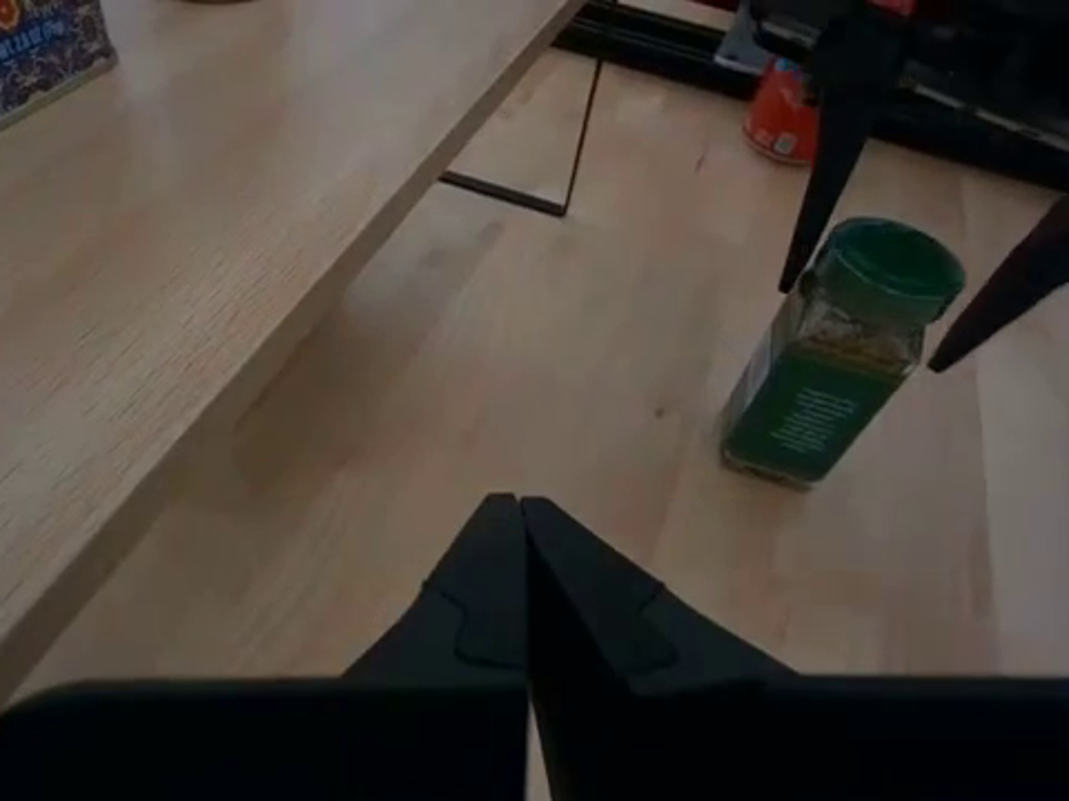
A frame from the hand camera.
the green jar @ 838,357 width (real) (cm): 4.9
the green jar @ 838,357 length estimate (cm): 11.5
